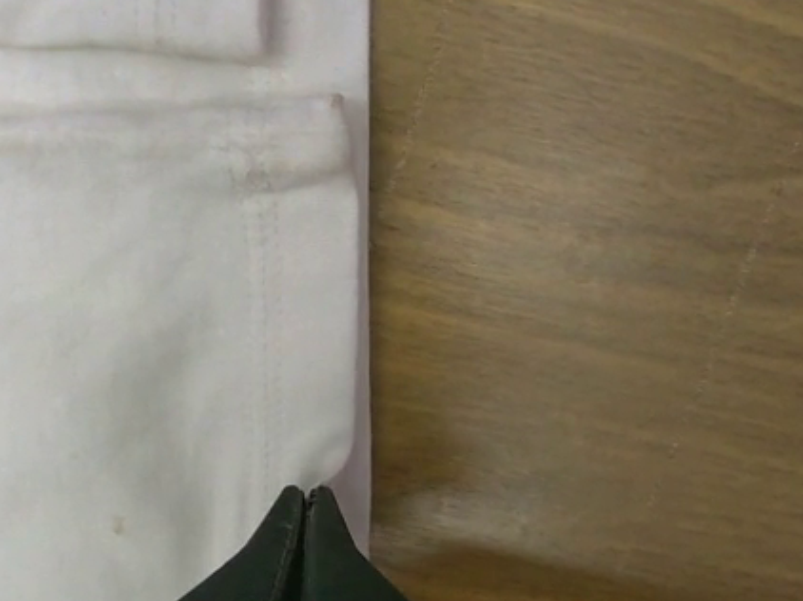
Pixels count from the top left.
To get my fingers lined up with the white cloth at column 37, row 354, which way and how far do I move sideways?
Approximately 5.4 centimeters to the left.
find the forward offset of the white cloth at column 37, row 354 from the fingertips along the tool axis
About 2.4 centimeters along the axis.
